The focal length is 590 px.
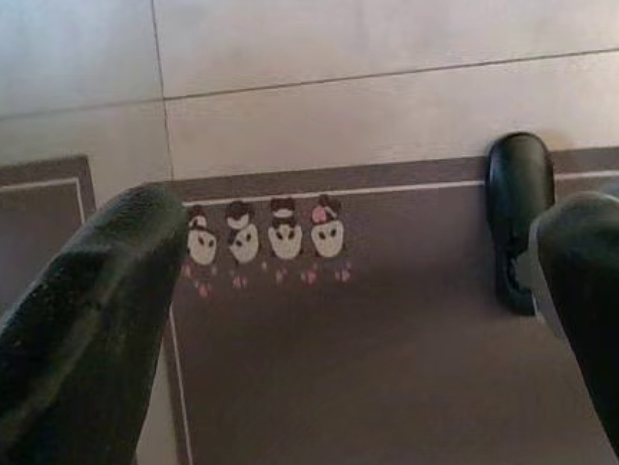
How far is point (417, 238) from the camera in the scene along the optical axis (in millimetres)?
621

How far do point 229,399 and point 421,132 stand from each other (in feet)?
1.232

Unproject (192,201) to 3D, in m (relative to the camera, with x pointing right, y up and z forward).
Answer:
(-0.130, 0.035, 0.656)

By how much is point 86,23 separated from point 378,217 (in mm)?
389

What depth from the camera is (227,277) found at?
2.184ft

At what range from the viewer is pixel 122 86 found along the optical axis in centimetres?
64.9

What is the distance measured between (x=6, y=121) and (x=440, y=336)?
552 mm

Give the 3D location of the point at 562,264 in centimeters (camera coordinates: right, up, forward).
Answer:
(4.0, -0.5, 9.2)

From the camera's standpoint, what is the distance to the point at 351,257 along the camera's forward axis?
636mm

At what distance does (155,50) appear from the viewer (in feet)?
2.081

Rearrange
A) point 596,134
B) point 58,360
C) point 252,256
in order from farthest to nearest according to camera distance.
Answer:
1. point 252,256
2. point 596,134
3. point 58,360

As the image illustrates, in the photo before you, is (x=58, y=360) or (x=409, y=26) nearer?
(x=58, y=360)

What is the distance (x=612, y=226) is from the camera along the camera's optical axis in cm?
8.5

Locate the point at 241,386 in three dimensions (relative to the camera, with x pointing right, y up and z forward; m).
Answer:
(-0.078, -0.176, 0.691)

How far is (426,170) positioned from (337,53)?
0.153 meters

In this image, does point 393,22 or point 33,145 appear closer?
point 393,22

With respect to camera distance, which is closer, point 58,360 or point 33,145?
point 58,360

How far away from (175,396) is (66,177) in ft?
0.938

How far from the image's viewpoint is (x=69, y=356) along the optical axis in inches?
2.46

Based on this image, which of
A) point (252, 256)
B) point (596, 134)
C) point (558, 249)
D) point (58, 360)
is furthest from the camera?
point (252, 256)

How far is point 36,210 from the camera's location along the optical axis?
0.695m

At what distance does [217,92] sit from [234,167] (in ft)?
0.273

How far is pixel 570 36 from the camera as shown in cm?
56.0
